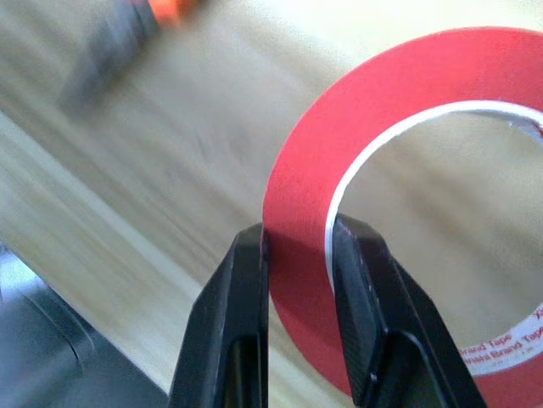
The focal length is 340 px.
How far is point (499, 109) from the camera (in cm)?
8.8
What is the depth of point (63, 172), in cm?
18.2
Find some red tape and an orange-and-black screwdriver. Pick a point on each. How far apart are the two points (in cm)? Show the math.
Red tape: at (473, 70), depth ≈ 8.7 cm
Orange-and-black screwdriver: at (137, 21), depth ≈ 17.2 cm
Offset in the image plane ≈ 13.5 cm
Depth offset = 17.2 - 8.7 = 8.5 cm
Distance = √(offset in the image plane² + depth offset²) = √(13.5² + 8.5²) = 16.0 cm
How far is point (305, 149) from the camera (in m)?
0.094
